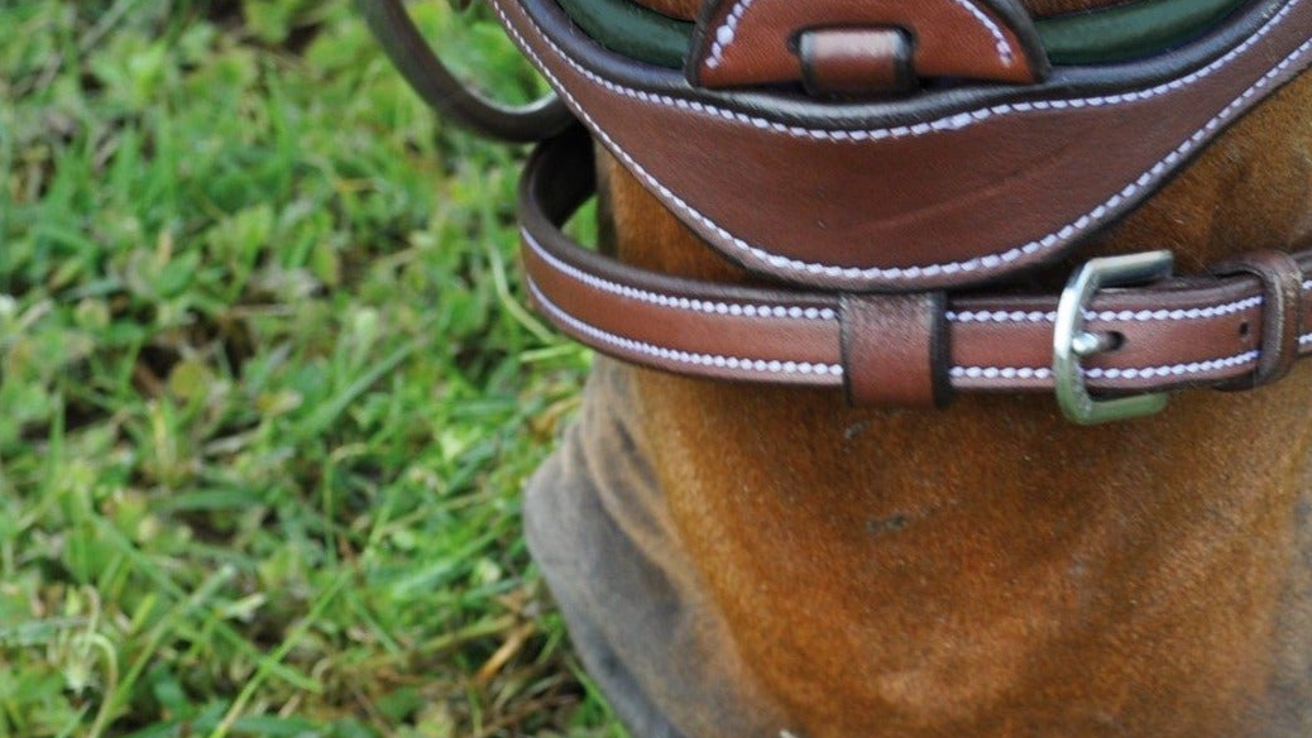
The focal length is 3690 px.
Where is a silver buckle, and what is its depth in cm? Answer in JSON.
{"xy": [1096, 344], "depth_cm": 51.4}
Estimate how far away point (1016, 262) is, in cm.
51.0
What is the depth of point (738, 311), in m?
0.524
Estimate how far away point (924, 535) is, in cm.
54.3
